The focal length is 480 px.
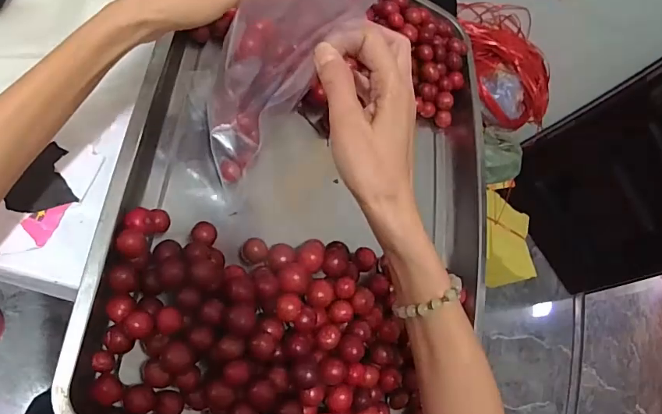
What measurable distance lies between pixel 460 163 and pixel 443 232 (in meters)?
0.086

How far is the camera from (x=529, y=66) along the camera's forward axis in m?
1.258

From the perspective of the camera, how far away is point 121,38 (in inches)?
10.81

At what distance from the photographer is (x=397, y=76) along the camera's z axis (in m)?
0.306

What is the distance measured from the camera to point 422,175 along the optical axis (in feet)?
1.909

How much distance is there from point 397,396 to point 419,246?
0.200 m

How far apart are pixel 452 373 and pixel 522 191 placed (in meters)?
1.798

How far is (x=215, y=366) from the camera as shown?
0.357 m

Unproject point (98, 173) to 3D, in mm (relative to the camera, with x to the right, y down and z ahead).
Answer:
(-200, -32, 382)

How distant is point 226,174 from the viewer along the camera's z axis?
428 mm

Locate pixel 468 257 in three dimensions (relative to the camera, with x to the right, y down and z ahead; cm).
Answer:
(15.7, 5.1, 52.3)

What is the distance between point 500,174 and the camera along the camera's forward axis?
4.180 ft

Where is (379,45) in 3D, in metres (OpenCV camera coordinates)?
(0.038, -0.104, 0.305)

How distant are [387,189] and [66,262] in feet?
0.862

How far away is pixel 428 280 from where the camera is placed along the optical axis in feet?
1.058

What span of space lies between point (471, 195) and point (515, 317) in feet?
5.008

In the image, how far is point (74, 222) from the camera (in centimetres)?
36.2
